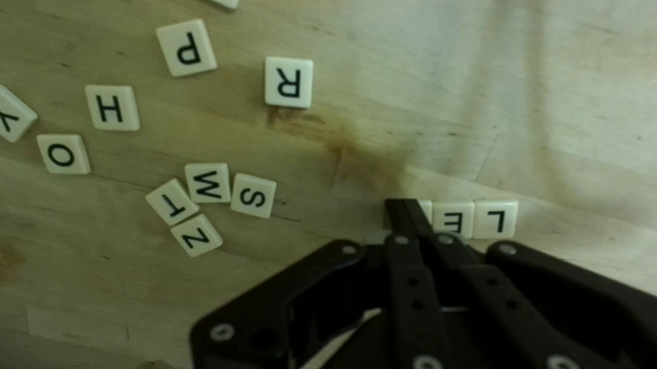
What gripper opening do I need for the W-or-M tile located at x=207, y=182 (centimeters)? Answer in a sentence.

The estimated width of the W-or-M tile located at x=207, y=182 is 2.0 cm.

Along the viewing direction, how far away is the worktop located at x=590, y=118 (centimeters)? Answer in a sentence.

The worktop located at x=590, y=118 appears at a camera distance of 15.2 cm.

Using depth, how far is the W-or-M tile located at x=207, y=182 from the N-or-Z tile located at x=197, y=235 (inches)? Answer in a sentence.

Between the W-or-M tile located at x=207, y=182 and the N-or-Z tile located at x=197, y=235, the distance is 1.2 in.

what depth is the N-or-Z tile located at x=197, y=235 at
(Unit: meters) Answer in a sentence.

From the lens, the N-or-Z tile located at x=197, y=235 is about 0.185 m away.

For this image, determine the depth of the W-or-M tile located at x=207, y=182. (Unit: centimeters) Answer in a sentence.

The W-or-M tile located at x=207, y=182 has a depth from the camera of 17.1 cm.

